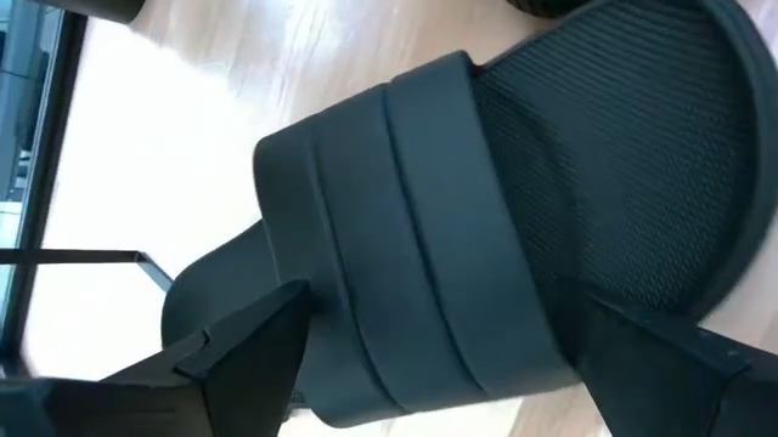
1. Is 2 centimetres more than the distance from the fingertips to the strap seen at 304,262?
no
